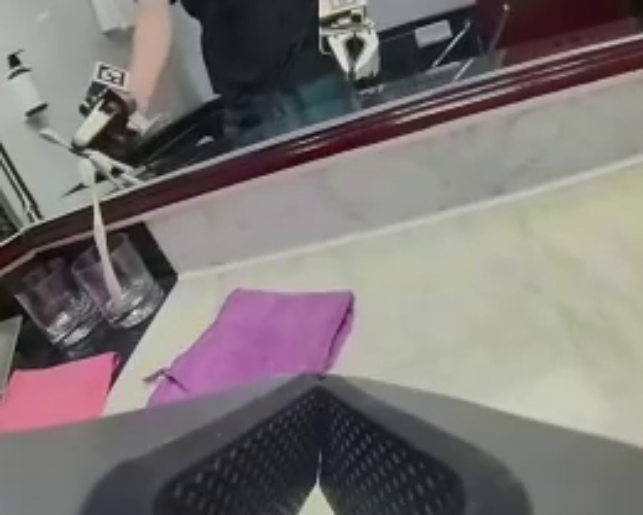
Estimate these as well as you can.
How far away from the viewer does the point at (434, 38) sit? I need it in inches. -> 83.3 in.
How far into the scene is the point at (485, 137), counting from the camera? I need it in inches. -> 13.5 in.
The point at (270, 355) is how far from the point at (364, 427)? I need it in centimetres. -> 22.7 cm.
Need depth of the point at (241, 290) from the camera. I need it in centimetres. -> 38.6 cm.
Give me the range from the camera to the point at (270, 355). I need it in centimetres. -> 30.3 cm.
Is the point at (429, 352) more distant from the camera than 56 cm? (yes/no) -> No.
